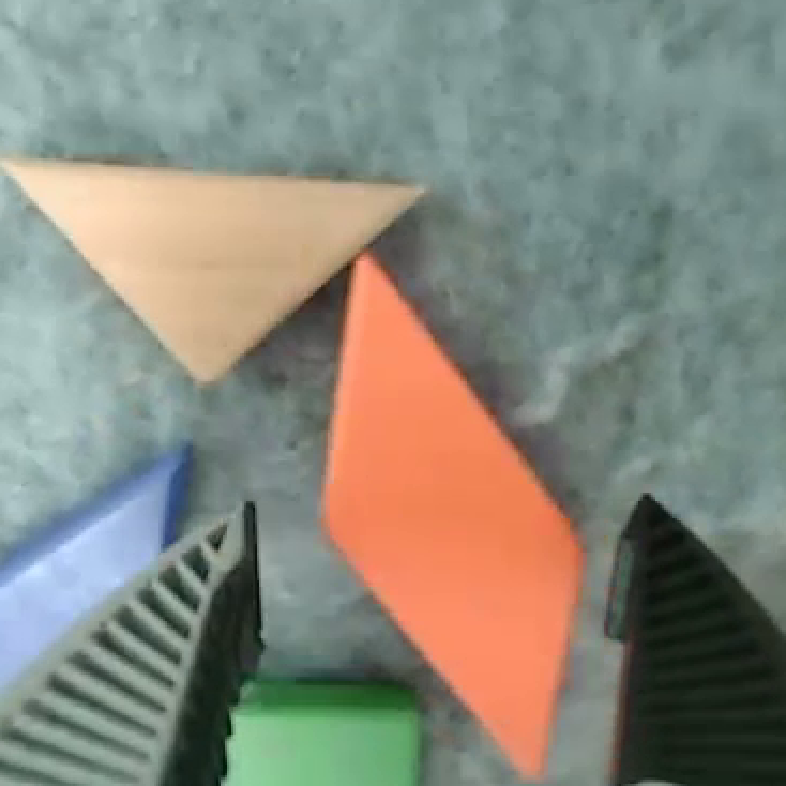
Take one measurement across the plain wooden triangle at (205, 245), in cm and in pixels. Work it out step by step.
Physical span ≈ 2.3 cm
Edges: (196, 379), (211, 172)
Apparent span = √((211 - 196)² + (379 - 172)²) = 208 px
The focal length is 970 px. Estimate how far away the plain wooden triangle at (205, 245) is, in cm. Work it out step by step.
Depth = focal length × physical span / apparent span = 970 × 2.3 / 208 = 10.7 cm
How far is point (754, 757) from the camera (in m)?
0.08
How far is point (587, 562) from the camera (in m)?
0.13
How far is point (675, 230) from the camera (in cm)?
11.5
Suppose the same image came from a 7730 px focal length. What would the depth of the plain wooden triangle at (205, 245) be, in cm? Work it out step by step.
Depth = focal length × physical span / apparent span = 7730 × 2.3 / 208 = 85.5 cm
